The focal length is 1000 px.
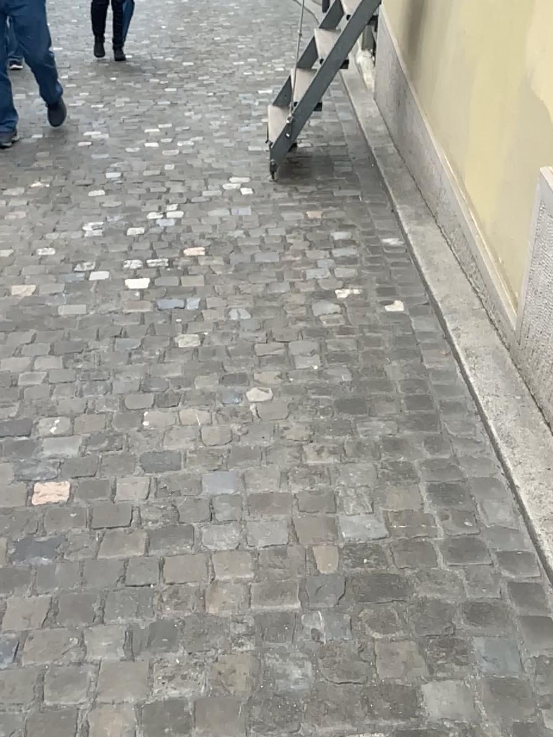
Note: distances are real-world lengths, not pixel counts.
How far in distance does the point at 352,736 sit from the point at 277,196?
318 centimetres

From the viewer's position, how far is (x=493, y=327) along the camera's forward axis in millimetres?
3129

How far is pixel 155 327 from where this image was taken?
334 centimetres

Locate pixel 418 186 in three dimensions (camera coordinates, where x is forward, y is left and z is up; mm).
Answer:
(4515, -650, 828)

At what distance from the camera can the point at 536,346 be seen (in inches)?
105

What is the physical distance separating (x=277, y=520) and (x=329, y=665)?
0.48 metres

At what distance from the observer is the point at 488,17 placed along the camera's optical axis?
131 inches

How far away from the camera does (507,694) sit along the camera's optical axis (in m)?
1.88

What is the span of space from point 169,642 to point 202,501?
48 cm

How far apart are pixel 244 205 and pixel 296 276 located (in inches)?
34.5

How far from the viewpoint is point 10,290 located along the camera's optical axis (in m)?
3.67

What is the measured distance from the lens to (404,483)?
2.52 meters

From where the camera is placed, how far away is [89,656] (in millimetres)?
1972

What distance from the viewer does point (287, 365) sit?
3.09 m

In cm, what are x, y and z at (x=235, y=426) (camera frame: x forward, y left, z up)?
(275, 11, -16)

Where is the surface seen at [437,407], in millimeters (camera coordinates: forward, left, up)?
(2860, -456, -109)
